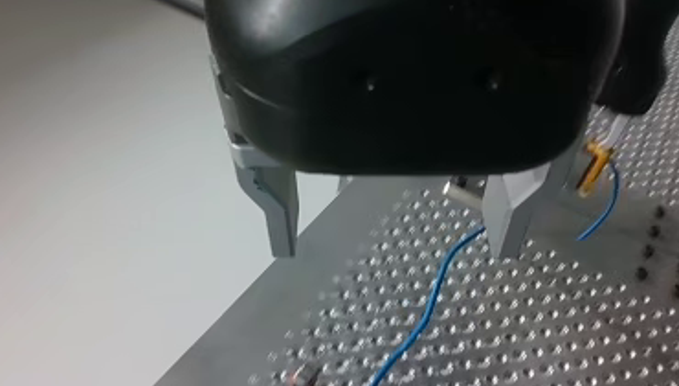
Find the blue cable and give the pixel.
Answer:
[428,313]

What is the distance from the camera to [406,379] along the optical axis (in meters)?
0.378

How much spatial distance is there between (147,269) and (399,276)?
19.8 centimetres

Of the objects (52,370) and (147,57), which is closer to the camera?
(52,370)

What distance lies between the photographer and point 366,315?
0.411 metres

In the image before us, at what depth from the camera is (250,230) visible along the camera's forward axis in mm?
482

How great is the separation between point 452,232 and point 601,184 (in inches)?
7.02

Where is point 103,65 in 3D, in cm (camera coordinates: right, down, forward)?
(-27.1, -14.7, 65.5)

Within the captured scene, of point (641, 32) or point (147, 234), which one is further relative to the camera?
point (147, 234)

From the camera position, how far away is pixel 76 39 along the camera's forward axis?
691 mm

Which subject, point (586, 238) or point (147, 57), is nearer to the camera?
point (586, 238)

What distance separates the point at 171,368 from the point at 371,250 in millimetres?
178

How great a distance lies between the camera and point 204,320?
41.2cm

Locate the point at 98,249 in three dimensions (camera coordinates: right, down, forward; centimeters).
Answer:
(-19.4, 4.5, 45.3)

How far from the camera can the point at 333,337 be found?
0.395 m

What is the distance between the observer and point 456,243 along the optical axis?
47.0cm

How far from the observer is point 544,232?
0.492 metres

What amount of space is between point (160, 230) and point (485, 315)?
0.898 feet
